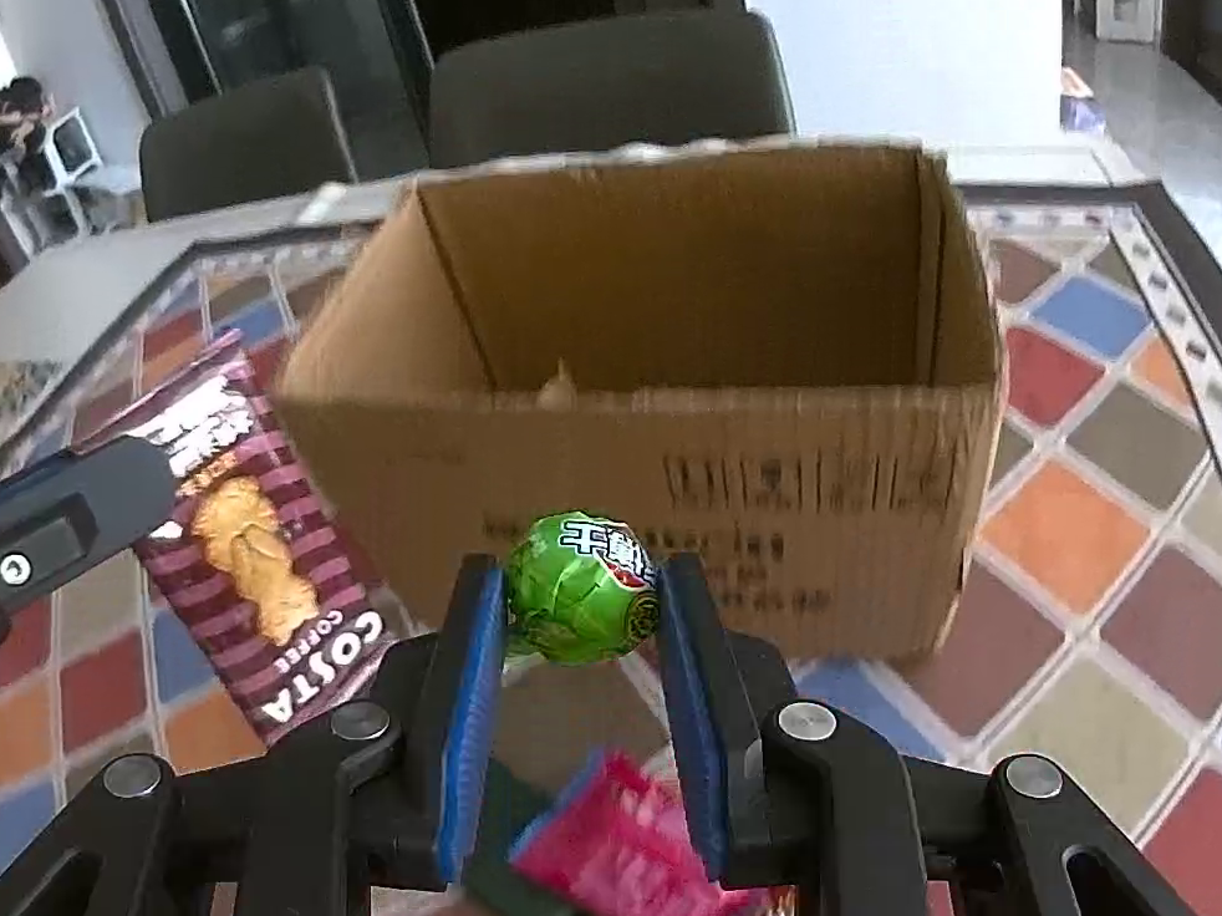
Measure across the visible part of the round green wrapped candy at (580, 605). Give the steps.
Real size ~ 2.5 cm
Opposite edges: (574, 510), (585, 665)
Size in pixels = sqrt((585 - 574)**2 + (665 - 510)**2) = 155 px
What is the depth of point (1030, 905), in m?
0.046
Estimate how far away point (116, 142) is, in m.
1.863
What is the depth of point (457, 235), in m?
0.358
